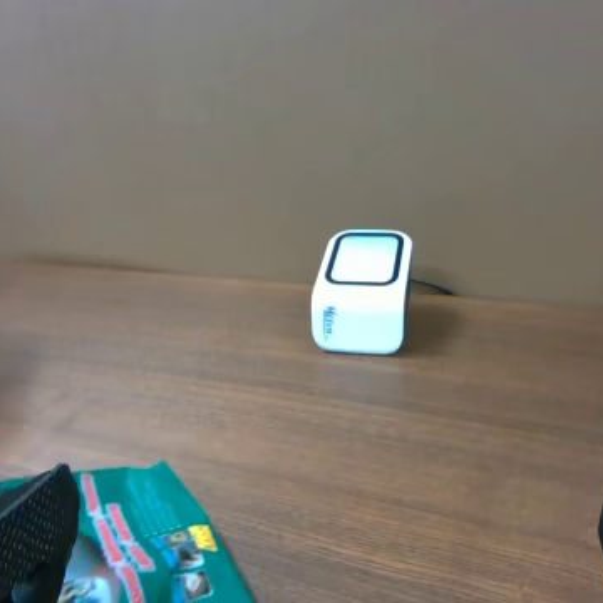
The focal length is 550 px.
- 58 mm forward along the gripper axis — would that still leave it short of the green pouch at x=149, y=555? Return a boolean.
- True
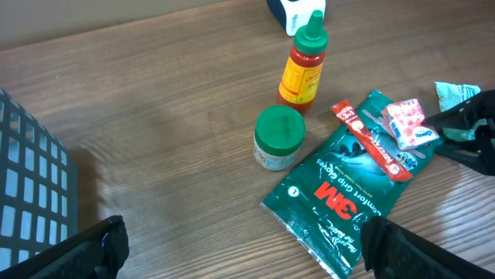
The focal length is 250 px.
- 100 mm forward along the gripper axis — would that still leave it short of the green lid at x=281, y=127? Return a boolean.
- True
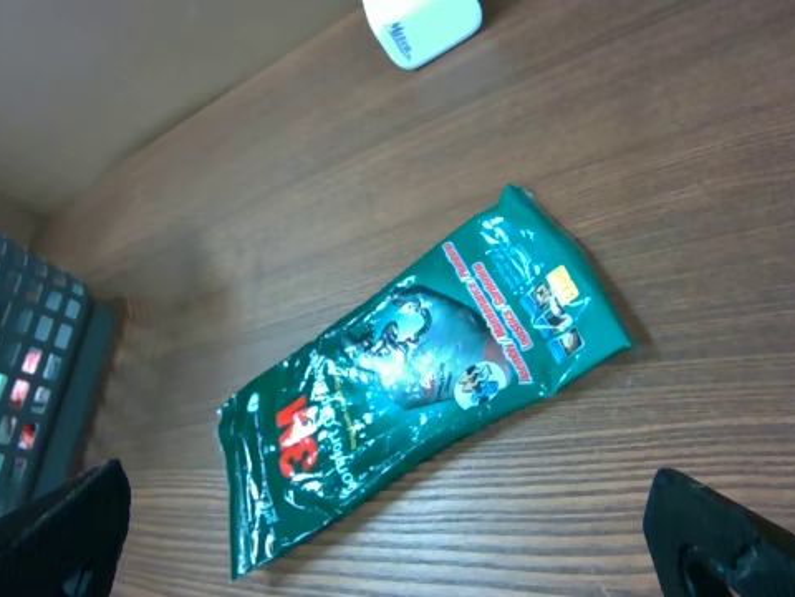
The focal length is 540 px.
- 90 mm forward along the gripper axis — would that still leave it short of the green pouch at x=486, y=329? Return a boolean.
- True
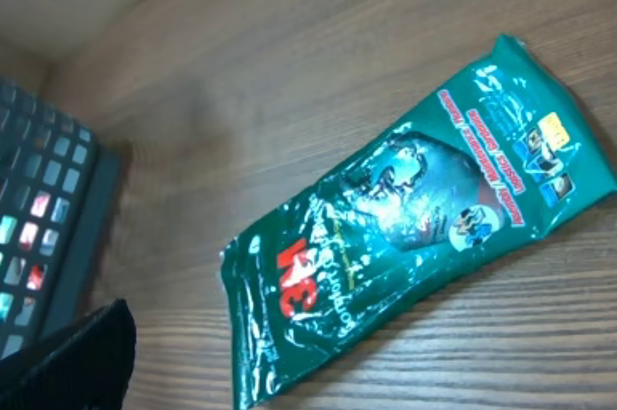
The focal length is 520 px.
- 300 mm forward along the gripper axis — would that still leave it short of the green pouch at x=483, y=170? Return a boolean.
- False
